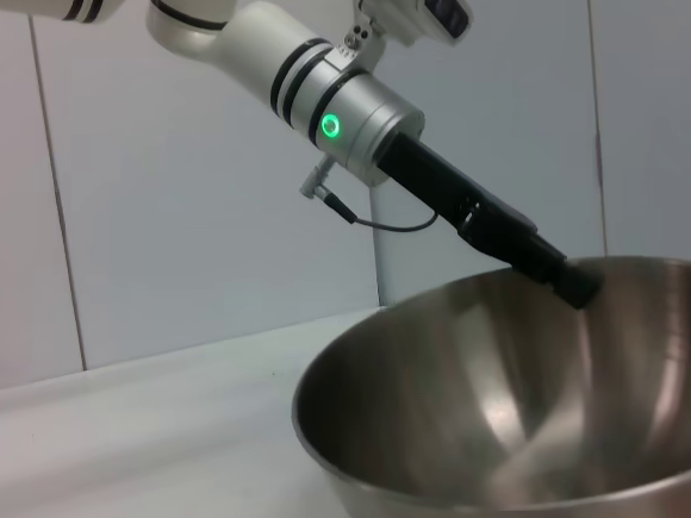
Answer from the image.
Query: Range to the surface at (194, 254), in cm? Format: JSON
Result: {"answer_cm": 87.3}
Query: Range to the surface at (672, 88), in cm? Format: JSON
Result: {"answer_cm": 60.8}
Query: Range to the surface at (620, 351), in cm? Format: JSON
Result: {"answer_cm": 39.3}
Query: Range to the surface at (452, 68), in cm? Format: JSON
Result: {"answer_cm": 83.0}
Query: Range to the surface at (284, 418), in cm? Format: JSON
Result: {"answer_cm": 58.5}
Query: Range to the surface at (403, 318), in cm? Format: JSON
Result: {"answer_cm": 42.5}
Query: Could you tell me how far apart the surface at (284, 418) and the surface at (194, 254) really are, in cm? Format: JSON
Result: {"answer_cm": 34.5}
